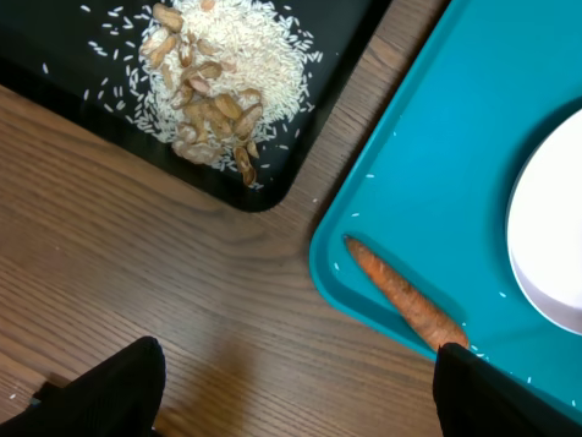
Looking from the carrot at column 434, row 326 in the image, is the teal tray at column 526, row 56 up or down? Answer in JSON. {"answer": "up"}
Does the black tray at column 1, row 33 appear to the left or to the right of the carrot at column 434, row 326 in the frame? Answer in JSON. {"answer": "left"}
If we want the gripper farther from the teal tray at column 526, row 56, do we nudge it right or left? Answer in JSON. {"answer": "left"}
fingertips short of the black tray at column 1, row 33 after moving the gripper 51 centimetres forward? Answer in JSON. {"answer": false}
